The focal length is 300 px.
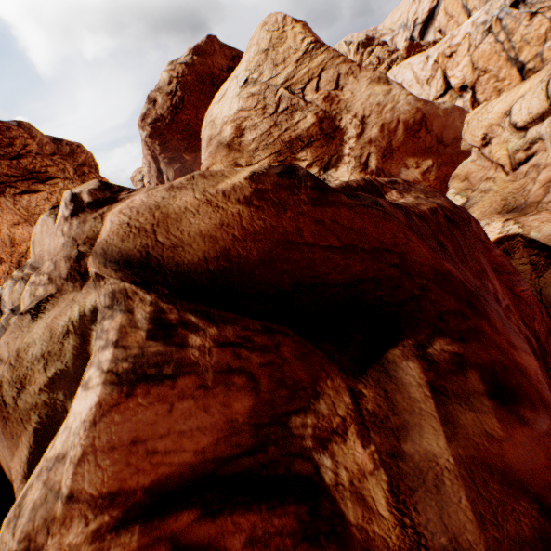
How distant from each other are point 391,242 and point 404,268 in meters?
0.52

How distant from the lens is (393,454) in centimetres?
395

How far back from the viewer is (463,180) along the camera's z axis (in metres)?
22.4

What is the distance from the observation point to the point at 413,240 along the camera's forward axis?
571 cm

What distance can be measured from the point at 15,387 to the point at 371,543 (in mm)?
6244

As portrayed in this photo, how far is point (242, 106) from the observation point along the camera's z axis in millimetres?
30229

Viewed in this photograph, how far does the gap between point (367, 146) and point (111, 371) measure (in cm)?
2958

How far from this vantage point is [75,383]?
5330 mm

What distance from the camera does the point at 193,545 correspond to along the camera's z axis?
3182 millimetres

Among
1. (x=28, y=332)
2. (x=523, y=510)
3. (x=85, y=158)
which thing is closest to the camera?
(x=523, y=510)

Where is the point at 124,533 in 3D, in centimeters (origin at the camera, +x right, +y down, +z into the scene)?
(-157, 268, 304)

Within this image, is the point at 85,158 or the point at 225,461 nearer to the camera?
the point at 225,461

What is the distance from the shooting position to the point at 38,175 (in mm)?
24677

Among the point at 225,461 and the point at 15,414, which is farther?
the point at 15,414

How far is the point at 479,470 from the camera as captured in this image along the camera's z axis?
12.3 feet

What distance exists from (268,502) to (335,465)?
987 mm

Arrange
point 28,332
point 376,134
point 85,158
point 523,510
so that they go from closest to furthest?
point 523,510, point 28,332, point 376,134, point 85,158

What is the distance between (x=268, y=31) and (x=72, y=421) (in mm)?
41903

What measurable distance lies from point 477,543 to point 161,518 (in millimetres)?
3561

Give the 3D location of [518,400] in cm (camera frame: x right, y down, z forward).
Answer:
(369, 191, 453)

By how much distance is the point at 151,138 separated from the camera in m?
47.8

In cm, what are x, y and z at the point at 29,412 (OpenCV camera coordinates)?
(-430, 239, 514)
